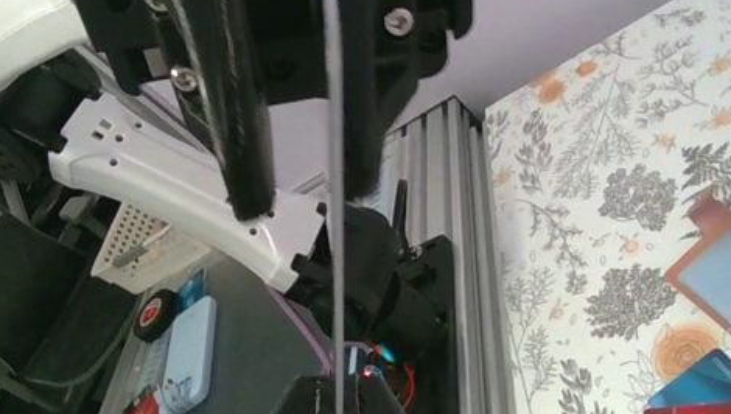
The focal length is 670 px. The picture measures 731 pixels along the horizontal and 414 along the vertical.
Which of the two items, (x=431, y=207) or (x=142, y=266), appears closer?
(x=431, y=207)

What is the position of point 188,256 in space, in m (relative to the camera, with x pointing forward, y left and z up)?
(0.974, 0.260, -0.071)

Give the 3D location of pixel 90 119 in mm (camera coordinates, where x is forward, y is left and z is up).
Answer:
(462, 195, 62)

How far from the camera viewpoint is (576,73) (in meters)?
0.657

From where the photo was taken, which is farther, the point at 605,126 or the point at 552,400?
the point at 605,126

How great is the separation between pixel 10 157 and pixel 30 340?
6.242 ft

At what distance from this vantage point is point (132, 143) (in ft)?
1.525

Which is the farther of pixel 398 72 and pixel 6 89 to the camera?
pixel 6 89

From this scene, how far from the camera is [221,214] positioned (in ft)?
1.543

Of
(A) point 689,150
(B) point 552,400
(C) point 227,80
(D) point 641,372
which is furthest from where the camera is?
(A) point 689,150

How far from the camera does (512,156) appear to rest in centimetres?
64.9

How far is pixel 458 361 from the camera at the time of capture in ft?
1.765

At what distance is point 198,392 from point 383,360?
290 mm

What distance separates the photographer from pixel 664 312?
0.451m

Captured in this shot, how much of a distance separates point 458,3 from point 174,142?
0.338 m

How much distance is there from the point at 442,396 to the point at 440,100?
377 mm

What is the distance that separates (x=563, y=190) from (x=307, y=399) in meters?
0.525

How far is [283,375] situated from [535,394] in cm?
28.7

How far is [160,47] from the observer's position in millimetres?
160

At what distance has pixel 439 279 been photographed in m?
0.603

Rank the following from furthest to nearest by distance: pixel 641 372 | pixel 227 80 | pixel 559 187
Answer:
1. pixel 559 187
2. pixel 641 372
3. pixel 227 80

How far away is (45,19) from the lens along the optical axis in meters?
0.335

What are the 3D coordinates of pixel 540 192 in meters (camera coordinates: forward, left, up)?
(0.594, -0.153, 0.014)
